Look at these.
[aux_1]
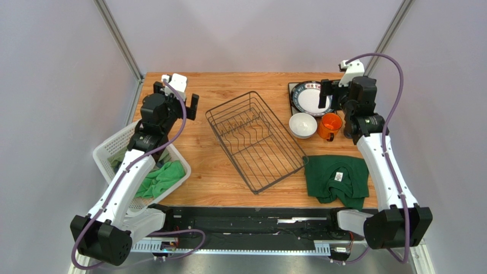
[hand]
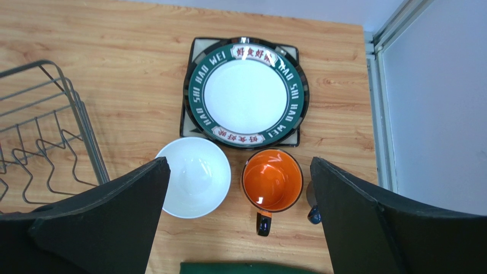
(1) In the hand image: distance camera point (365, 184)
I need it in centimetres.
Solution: approximately 10.0 cm
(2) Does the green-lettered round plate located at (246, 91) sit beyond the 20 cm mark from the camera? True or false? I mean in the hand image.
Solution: true
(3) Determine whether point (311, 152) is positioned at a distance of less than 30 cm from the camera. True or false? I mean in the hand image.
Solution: false
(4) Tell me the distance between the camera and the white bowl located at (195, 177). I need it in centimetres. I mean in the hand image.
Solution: approximately 40.1 cm
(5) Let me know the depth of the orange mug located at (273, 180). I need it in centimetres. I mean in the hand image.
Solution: approximately 39.8 cm
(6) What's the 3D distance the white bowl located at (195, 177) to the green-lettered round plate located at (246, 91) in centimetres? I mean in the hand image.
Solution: approximately 17.8 cm
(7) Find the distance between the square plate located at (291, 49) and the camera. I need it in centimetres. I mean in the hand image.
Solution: approximately 49.4 cm
